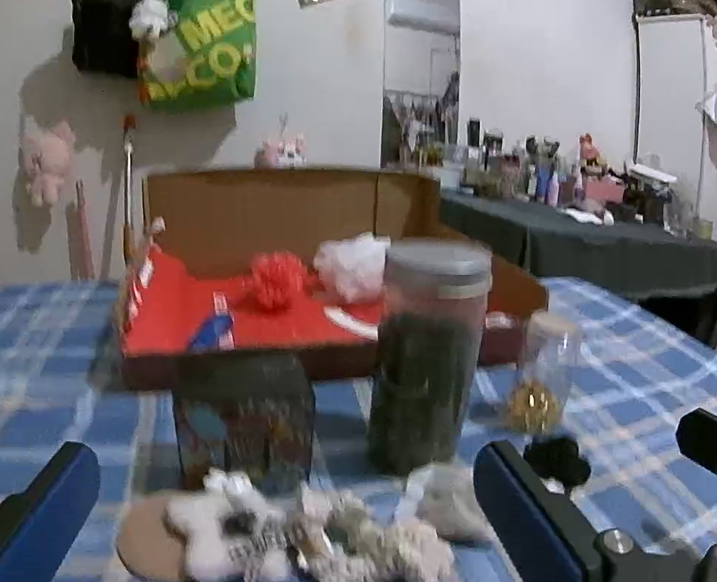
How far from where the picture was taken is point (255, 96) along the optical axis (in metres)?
1.32

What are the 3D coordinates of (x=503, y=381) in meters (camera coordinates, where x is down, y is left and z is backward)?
(0.074, -0.124, -0.367)

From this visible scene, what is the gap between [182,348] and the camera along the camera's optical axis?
35.7 cm

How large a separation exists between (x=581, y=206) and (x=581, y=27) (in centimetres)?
90.1

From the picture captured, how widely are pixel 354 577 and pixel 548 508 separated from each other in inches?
4.74

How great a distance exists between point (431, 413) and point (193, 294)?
34.1cm

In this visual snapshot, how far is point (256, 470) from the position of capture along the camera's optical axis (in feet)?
0.71

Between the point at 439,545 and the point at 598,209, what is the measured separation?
1.49 meters

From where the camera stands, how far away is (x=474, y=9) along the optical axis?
143.4 cm

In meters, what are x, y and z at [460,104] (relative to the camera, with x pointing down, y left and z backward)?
(-0.676, -0.387, -1.536)

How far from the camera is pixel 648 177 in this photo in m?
1.57

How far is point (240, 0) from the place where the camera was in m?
1.06

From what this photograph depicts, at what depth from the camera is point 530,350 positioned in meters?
0.29

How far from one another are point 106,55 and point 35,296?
3.016 feet

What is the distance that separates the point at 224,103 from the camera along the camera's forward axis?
1.18 m

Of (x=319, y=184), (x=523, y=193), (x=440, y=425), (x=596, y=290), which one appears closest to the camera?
(x=440, y=425)

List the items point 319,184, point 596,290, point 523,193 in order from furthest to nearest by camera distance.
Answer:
point 523,193
point 596,290
point 319,184

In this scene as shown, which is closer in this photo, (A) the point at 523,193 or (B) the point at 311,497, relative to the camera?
(B) the point at 311,497

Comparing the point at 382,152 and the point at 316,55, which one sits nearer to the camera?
the point at 316,55

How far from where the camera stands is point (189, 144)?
1.30m

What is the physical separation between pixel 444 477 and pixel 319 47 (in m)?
1.42

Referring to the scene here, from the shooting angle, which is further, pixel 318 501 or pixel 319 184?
pixel 319 184

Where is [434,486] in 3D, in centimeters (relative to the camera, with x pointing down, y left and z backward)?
(10.4, -4.4, -22.8)
